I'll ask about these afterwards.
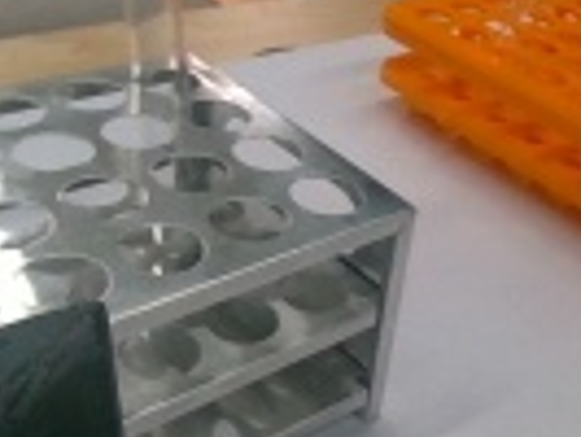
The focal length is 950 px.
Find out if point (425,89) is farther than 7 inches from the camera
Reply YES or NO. YES.
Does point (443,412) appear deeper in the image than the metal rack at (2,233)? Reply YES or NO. YES.
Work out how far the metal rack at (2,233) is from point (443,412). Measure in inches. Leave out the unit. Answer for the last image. 5.4
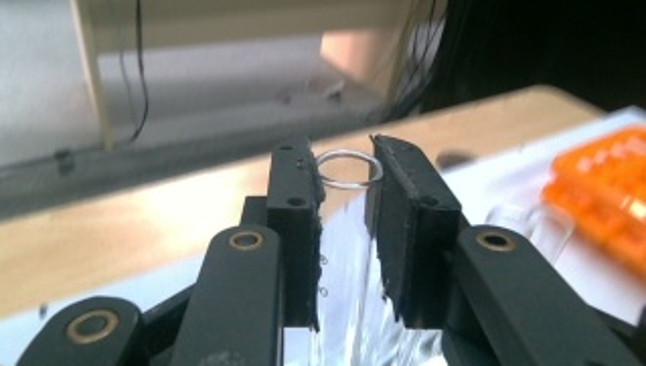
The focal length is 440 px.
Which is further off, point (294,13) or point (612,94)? point (294,13)
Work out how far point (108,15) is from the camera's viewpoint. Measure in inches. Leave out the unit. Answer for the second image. 47.3
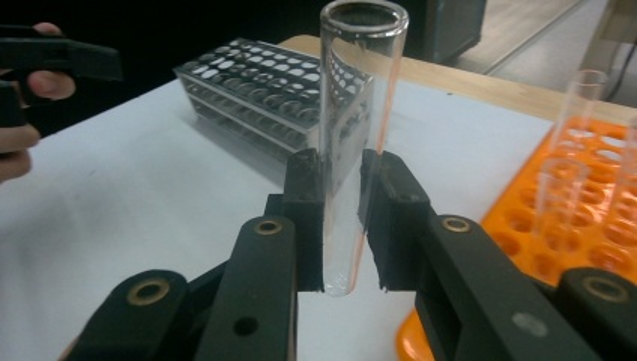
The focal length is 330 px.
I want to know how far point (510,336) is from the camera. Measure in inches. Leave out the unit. 1.8
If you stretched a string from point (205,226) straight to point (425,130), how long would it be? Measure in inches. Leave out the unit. 9.7
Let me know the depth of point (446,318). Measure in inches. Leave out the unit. 2.8
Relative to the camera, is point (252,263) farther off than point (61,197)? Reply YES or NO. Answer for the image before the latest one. NO.
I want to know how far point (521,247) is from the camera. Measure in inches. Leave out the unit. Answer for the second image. 2.9
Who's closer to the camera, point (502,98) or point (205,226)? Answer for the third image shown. point (205,226)
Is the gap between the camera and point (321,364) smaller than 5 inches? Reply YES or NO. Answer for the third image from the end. NO.
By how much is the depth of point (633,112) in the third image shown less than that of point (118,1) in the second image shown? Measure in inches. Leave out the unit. 32.7
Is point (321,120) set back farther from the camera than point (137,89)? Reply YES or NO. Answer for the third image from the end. YES.
